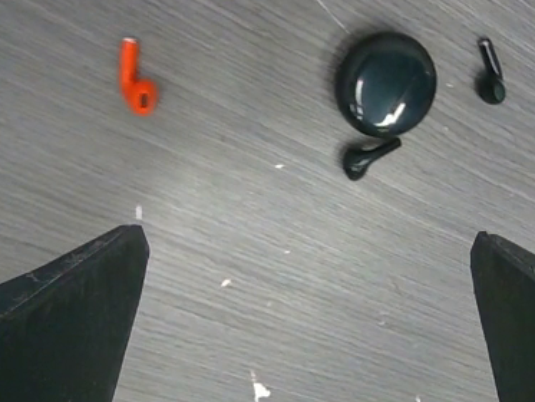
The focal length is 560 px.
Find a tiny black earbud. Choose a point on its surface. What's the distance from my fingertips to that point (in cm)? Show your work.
Where the fingertips would meet: pixel (306, 240), depth: about 14.9 cm
Tiny black earbud: pixel (491, 86), depth: about 27.5 cm
Ahead = object depth - fingertip depth = 27.5 - 14.9 = 12.6 cm
Right of the fingertips: about 8.9 cm
Down from the fingertips: about -6.1 cm
Distance = sqrt(ahead^2 + right^2 + down^2) = sqrt(12.6^2 + 8.9^2 + (-6.1)^2) = 16.6 cm
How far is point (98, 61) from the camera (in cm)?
23.8
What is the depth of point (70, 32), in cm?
23.3
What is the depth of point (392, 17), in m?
0.265
